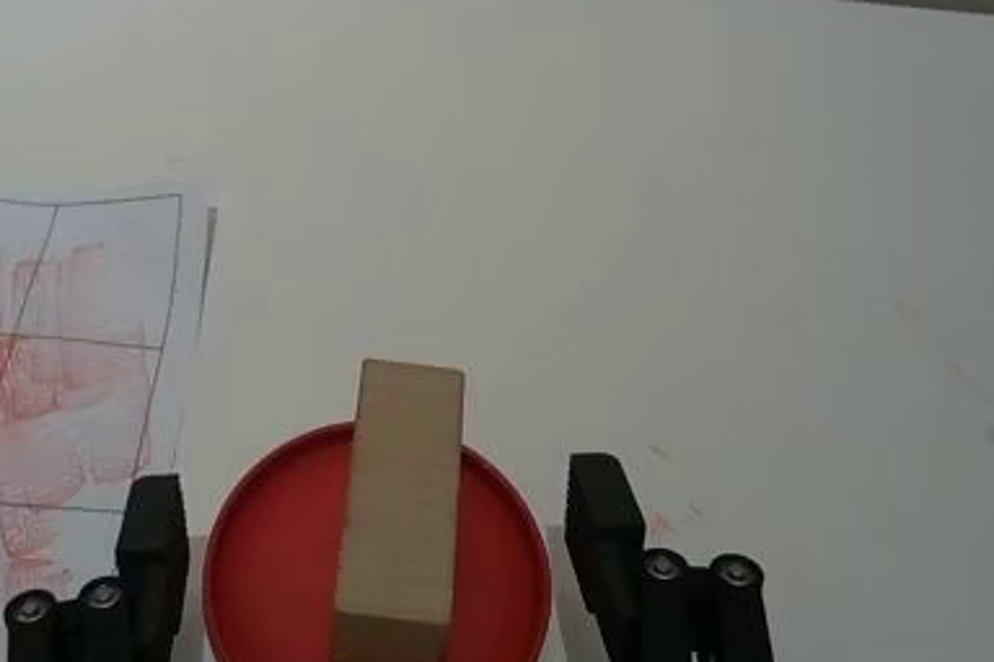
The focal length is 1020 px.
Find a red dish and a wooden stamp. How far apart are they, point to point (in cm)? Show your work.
Red dish: at (262, 588), depth ≈ 19.1 cm
Wooden stamp: at (402, 510), depth ≈ 17.0 cm
Gap across the image ≈ 3.2 cm
Depth gap = 19.1 − 17.0 = 2.1 cm
Total distance = √(gap across the image² + depth gap²) = √(3.2² + 2.1²) = 3.8 cm
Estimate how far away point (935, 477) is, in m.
0.22
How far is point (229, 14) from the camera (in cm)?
28.6
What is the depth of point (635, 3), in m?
0.29
